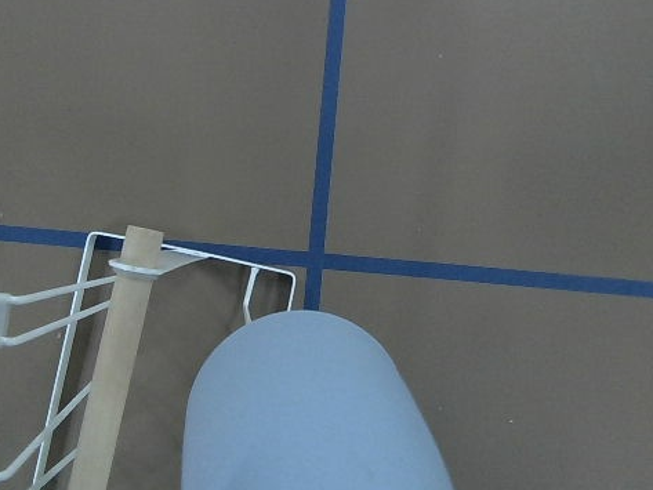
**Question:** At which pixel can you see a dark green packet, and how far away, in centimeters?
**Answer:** No dark green packet visible.

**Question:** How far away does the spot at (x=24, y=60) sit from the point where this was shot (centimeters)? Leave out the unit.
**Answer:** 39.4

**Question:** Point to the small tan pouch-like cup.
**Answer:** Not in this picture.

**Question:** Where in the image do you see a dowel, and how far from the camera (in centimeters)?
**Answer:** (x=115, y=376), 23.2 cm

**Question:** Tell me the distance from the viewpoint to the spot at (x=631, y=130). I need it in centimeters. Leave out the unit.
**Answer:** 41.8

